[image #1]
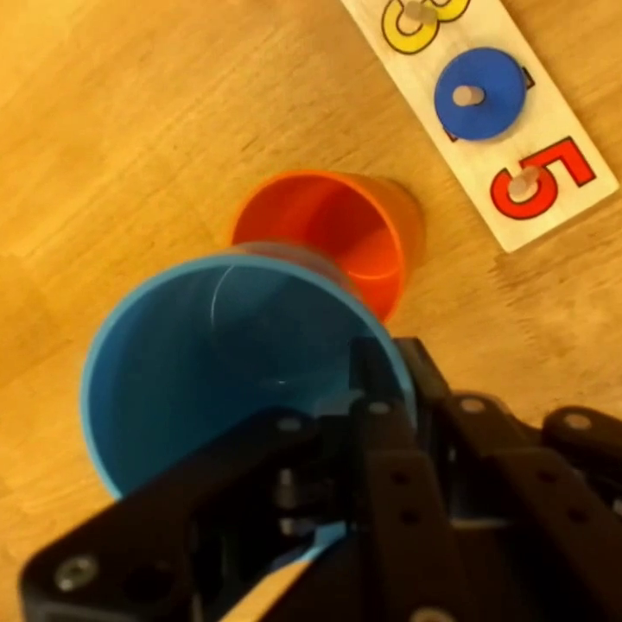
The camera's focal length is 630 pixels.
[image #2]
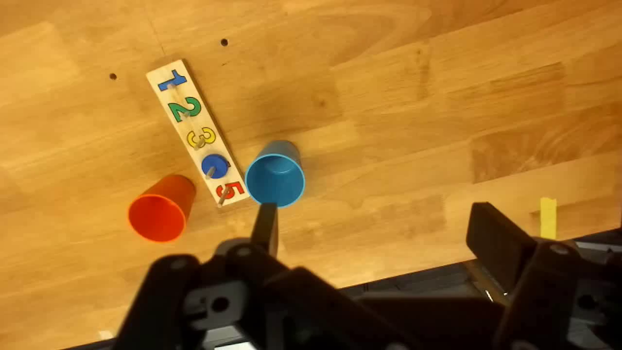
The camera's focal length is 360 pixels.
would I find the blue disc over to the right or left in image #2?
Left.
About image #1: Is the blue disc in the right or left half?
Right.
